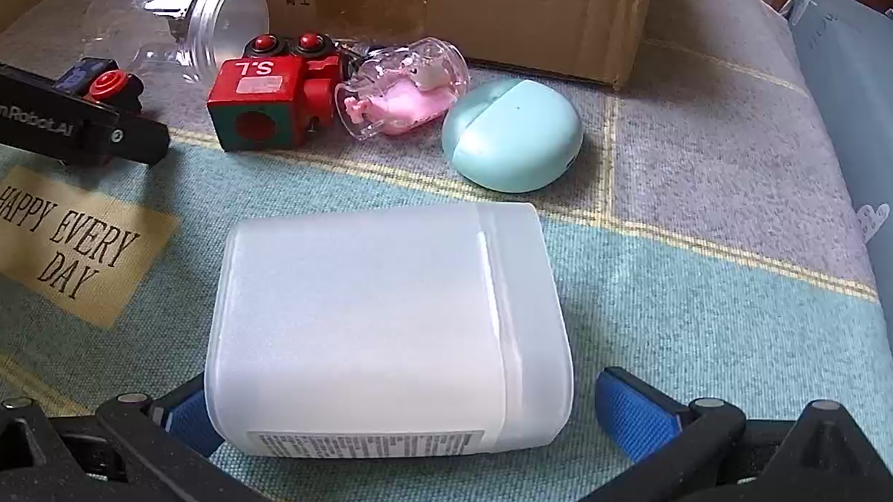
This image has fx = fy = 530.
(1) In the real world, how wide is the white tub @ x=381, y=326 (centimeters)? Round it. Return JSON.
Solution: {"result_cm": 8}
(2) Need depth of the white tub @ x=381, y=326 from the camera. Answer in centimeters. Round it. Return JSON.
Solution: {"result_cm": 11}
